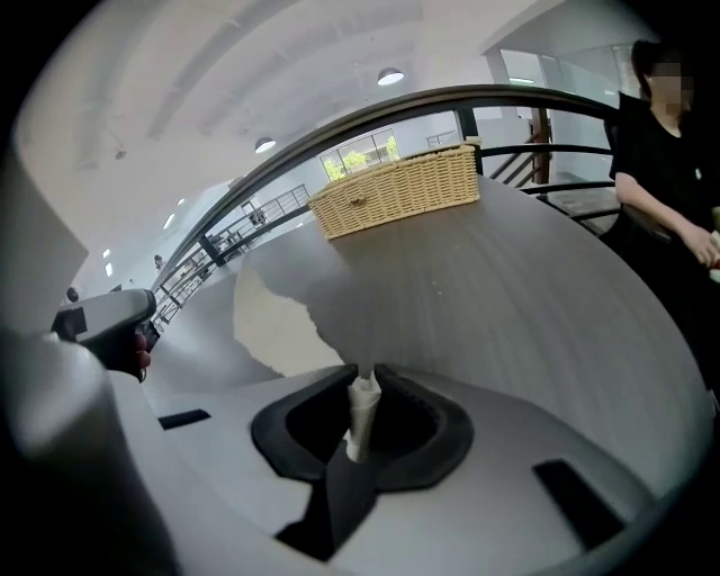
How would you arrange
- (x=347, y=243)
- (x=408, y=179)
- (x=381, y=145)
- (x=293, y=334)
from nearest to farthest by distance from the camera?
(x=293, y=334) → (x=408, y=179) → (x=347, y=243) → (x=381, y=145)

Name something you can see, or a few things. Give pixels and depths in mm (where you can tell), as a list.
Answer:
- paper scrap (276, 327): 194 mm
- table (529, 282)

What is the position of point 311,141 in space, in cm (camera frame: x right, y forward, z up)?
(-18.8, 45.5, 47.4)

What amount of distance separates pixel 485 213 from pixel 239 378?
39.3cm

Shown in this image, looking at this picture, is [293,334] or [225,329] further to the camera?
[225,329]

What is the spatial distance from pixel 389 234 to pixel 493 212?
0.541 feet

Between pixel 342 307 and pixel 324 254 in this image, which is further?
pixel 324 254

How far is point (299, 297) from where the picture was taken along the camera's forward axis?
0.737ft

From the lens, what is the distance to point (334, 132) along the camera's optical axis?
43.4 cm

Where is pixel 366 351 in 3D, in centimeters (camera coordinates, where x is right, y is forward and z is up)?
(-0.1, 13.0, -5.5)

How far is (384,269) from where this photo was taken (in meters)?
0.202

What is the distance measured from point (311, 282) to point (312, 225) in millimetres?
337

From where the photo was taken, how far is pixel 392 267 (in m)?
0.200

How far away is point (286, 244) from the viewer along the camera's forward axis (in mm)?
465

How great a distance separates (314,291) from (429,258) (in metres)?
0.151

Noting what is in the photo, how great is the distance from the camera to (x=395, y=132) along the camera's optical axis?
4937mm

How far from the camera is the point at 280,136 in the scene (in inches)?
170.86

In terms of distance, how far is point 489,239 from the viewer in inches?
6.81
